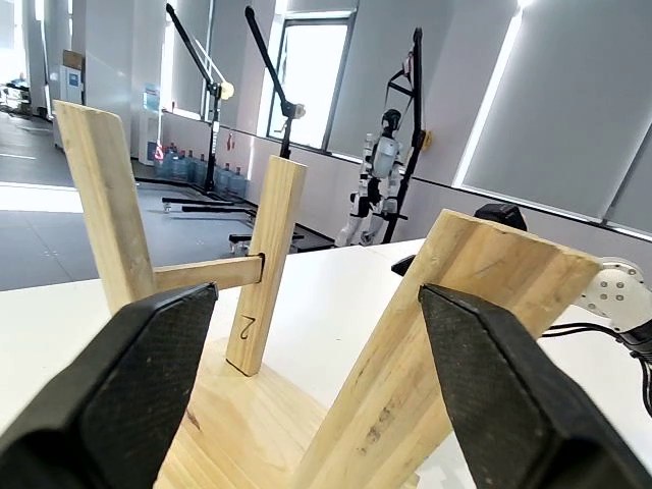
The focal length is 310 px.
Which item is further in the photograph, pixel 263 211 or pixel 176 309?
pixel 263 211

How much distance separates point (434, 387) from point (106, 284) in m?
0.162

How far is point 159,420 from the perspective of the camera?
0.221 ft

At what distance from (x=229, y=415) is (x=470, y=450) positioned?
26.1 centimetres

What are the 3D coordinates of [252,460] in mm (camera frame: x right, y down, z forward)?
(-58, 153, 244)

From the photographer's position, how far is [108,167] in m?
0.144

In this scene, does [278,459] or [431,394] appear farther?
[278,459]

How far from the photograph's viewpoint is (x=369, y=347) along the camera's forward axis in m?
0.124

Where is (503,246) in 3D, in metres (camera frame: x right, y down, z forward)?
(0.053, -0.006, 0.092)

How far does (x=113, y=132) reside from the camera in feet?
0.461

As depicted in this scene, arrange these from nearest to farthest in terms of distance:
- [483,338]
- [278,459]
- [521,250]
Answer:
[483,338] < [521,250] < [278,459]

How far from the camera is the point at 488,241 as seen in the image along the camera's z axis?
3.69 inches

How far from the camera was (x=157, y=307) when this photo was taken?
2.72 inches

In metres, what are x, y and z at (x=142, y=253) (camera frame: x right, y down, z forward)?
(-0.093, -0.007, 0.157)

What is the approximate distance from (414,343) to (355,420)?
0.052 metres

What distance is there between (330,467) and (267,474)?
0.110m

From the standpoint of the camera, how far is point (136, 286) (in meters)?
0.152

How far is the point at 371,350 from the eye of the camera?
0.407 ft

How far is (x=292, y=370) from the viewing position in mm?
359

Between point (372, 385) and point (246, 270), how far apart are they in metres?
0.167

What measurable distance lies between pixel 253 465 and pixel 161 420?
212 millimetres

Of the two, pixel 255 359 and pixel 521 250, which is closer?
pixel 521 250

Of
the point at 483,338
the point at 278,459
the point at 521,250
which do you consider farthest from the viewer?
the point at 278,459
